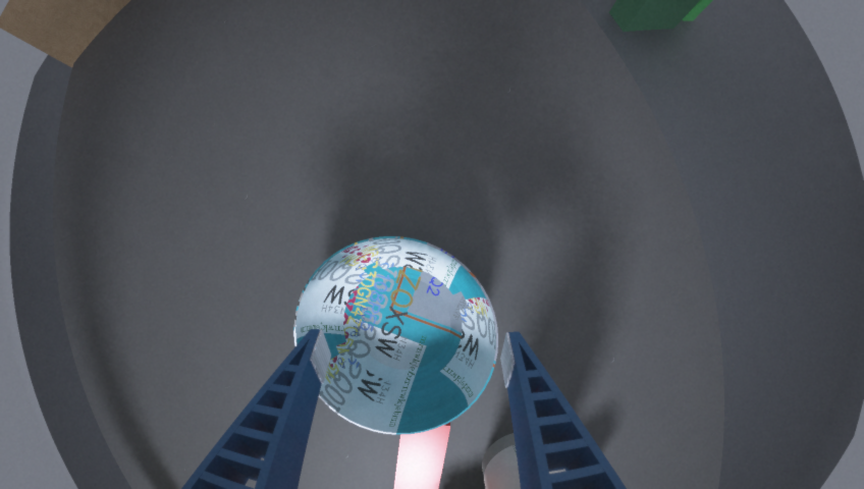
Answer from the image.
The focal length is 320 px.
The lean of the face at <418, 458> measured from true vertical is 90°.
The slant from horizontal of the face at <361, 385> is 59°.
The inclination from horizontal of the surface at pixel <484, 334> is 72°.
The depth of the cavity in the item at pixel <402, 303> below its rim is 4.6cm.
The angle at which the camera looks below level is 87°.
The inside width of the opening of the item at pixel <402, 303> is 10.3cm.
